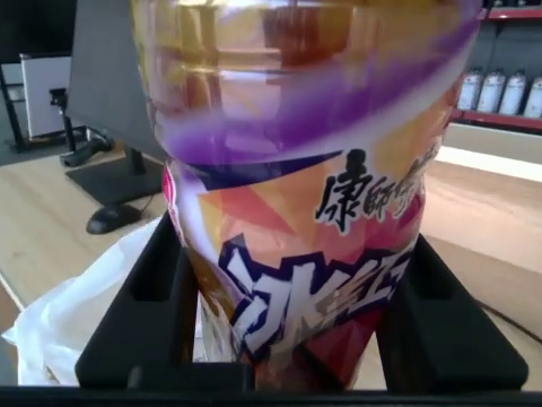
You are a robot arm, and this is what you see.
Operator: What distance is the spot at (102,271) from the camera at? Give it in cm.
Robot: 28.7 centimetres
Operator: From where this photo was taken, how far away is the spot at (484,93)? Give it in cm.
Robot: 161.5 centimetres
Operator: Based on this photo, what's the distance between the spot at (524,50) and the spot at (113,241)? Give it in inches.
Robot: 73.0 inches
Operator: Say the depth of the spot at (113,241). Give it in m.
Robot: 0.497 metres
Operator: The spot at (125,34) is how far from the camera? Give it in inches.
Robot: 22.1 inches
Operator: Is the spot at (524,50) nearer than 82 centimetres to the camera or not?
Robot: No
